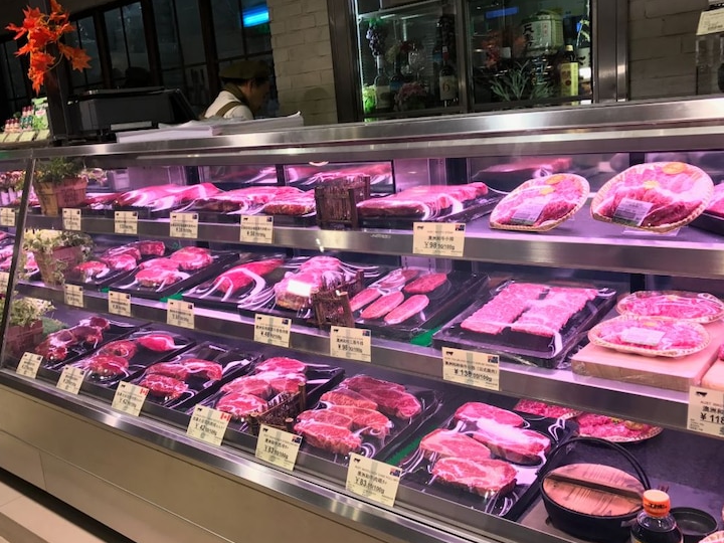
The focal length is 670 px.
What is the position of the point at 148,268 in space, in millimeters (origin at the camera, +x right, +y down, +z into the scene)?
(-984, -12, 3029)

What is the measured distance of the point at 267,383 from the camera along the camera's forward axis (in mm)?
2589

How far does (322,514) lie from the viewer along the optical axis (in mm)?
2010

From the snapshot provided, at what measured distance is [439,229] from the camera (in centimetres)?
193

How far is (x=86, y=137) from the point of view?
3.26 m

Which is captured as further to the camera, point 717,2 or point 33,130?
point 33,130

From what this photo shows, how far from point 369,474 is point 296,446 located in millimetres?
304

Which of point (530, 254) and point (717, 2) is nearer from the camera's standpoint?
point (530, 254)

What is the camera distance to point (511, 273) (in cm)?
242

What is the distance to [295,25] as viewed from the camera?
5.26 metres

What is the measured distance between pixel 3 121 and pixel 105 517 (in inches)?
283

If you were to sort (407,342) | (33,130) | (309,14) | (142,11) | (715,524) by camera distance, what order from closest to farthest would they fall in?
(715,524) → (407,342) → (33,130) → (309,14) → (142,11)

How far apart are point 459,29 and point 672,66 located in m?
1.28

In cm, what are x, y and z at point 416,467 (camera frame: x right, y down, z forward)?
(17, 59, 202)

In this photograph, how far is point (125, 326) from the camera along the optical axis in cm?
339

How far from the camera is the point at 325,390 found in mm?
2554

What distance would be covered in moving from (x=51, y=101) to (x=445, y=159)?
235 centimetres

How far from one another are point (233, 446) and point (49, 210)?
63.7 inches

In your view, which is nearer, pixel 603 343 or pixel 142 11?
pixel 603 343

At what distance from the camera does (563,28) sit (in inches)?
162

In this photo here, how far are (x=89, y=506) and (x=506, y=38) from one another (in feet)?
11.8

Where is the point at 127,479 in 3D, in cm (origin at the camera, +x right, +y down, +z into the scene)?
(-96, 84, 267)

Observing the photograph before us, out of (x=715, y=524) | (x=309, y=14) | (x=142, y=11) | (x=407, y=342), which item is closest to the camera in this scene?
(x=715, y=524)
